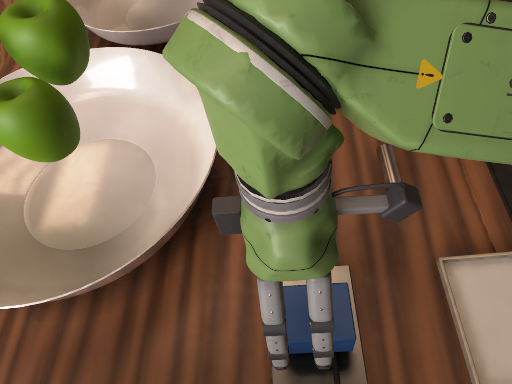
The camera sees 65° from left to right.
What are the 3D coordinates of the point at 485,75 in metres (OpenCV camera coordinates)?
(0.094, -0.047, 0.164)

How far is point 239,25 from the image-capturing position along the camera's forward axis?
0.147 m

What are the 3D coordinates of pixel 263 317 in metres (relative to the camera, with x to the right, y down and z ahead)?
(0.006, 0.095, 0.306)

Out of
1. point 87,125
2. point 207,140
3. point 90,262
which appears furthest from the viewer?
point 87,125

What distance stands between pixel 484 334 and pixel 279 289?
1.206ft

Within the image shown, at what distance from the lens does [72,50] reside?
1.728 ft

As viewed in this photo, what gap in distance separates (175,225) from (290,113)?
416mm

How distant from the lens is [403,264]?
59.0 cm

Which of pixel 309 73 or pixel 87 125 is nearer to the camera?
pixel 309 73

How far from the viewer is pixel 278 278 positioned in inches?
10.86

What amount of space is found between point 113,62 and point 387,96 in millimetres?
748

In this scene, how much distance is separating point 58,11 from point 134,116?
0.997 ft

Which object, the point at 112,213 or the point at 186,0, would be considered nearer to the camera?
the point at 112,213

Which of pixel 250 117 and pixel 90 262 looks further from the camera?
pixel 90 262

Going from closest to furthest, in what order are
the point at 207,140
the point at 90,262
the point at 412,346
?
the point at 412,346
the point at 90,262
the point at 207,140

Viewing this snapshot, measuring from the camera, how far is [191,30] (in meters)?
0.156

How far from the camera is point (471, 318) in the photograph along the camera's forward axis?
52.8cm

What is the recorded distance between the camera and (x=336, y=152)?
28.54 inches

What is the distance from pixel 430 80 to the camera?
16.4 cm

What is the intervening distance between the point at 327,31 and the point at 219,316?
0.499 metres

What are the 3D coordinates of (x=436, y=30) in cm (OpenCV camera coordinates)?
(7.1, -6.4, 15.9)

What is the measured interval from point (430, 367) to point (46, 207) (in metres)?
0.662

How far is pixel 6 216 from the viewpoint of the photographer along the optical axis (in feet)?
2.321
